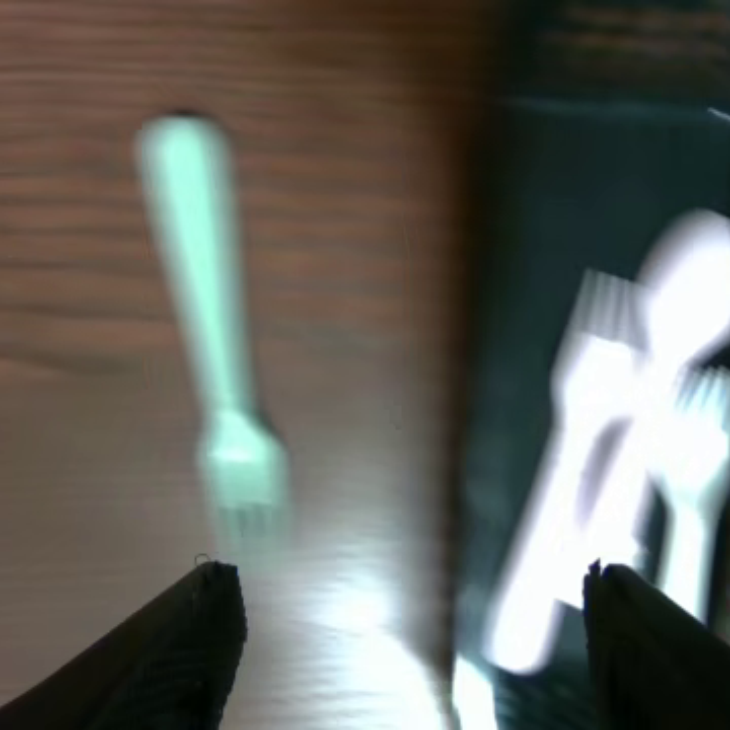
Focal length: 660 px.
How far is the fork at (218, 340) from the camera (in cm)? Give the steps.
Actual size ≈ 15.7 cm
Endpoints: (176, 118), (257, 546)
Apparent size = sqrt((257 - 176)^2 + (546 - 118)^2) = 436 px
Depth = focal length * actual size / apparent size = 660 * 15.7 / 436 = 23.8 cm
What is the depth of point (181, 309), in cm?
23.4
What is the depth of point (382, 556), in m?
0.26
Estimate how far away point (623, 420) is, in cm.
25.5
